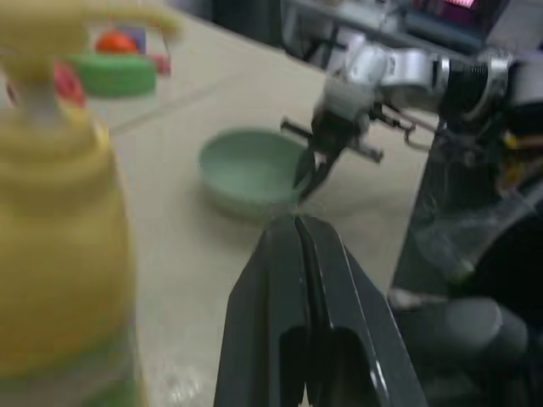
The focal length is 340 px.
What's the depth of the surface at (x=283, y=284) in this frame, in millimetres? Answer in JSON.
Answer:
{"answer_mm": 64}
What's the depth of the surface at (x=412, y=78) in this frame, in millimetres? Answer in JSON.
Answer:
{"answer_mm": 336}
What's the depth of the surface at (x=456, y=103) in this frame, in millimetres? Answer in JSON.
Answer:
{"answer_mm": 353}
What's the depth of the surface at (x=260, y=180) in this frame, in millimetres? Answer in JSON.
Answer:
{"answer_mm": 400}
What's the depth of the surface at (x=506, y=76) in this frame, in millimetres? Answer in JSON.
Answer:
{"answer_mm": 335}
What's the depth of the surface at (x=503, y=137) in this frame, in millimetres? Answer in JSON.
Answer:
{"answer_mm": 365}
